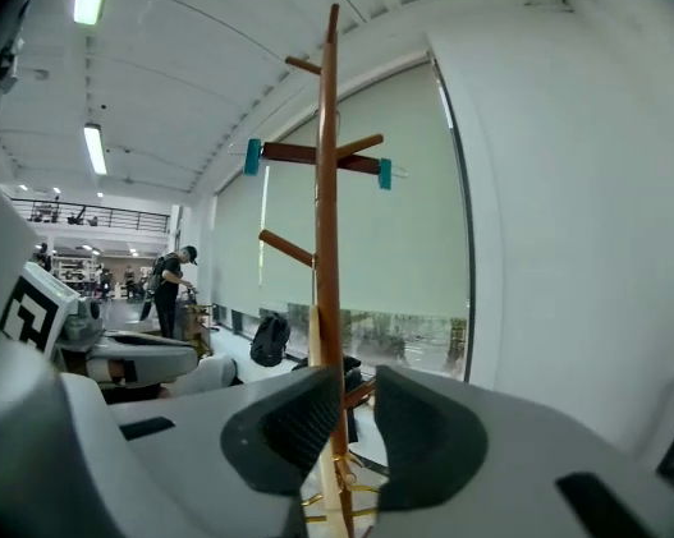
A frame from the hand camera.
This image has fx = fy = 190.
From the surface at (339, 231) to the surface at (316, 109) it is 117 cm.
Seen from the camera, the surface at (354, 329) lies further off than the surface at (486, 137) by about 83 cm.
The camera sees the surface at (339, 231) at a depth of 122 cm.
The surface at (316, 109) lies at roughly 140 cm from the camera.
